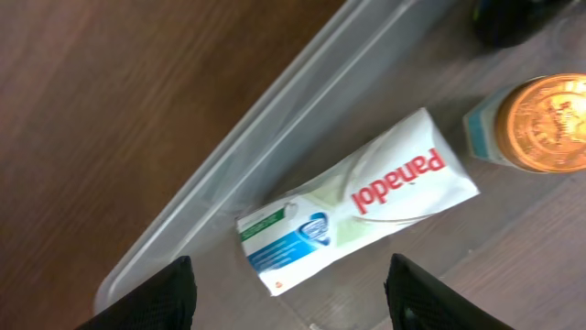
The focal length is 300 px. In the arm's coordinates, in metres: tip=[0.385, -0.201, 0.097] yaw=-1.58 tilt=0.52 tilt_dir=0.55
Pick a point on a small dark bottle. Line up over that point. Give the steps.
Small dark bottle: at (509, 19)
Going straight down, the gripper lands at: (326, 227)
Error right in the image ≈ 0.085 m
Error up in the image ≈ 0.104 m
Image right, in the arm's axes = (cos(yaw), sin(yaw)) = (cos(-1.58), sin(-1.58)) = (-0.009, -1.000)
Image up, in the arm's axes = (-sin(yaw), cos(yaw)) = (1.000, -0.009)
Move = error right * image right + error up * image up = 0.085 * (-0.009, -1.000) + 0.104 * (1.000, -0.009) = (0.103, -0.086) m
Goal = tip + move = (0.385, -0.201) + (0.103, -0.086) = (0.488, -0.287) m
Length of the move = sqrt(0.103^2 + (-0.086)^2) = 0.134 m
Lined up to begin with (within 0.02 m)? 0.134 >= 0.02, so no
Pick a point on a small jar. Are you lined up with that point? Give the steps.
Small jar: at (526, 124)
Going straight down, the gripper lands at: (326, 227)
Error right in the image ≈ 0.082 m
Error up in the image ≈ 0.050 m
Image right, in the arm's axes = (cos(yaw), sin(yaw)) = (cos(-1.58), sin(-1.58)) = (-0.009, -1.000)
Image up, in the arm's axes = (-sin(yaw), cos(yaw)) = (1.000, -0.009)
Move = error right * image right + error up * image up = 0.082 * (-0.009, -1.000) + 0.050 * (1.000, -0.009) = (0.049, -0.082) m
Goal = tip + move = (0.385, -0.201) + (0.049, -0.082) = (0.434, -0.283) m
Length of the move = sqrt(0.049^2 + (-0.082)^2) = 0.096 m
Lined up (within 0.02 m)? 0.096 >= 0.02, so no
